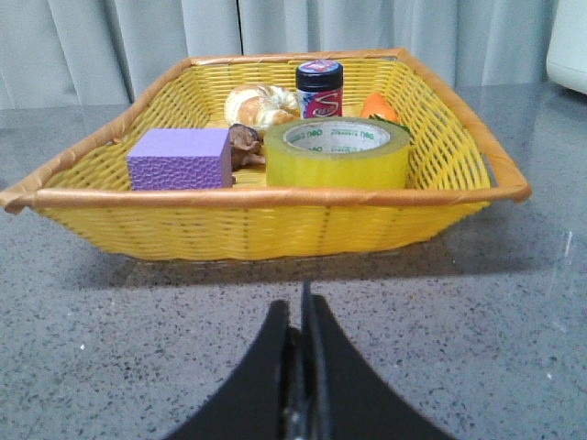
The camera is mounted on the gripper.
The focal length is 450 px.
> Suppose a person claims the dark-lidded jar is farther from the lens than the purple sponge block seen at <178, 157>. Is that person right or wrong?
right
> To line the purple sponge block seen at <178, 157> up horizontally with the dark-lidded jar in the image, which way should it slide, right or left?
right
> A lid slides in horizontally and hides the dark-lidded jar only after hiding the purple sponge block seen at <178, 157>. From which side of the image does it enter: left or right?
left
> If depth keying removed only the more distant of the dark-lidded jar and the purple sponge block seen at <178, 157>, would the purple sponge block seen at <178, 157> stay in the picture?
yes
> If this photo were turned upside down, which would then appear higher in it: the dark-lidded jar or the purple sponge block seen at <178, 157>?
the purple sponge block
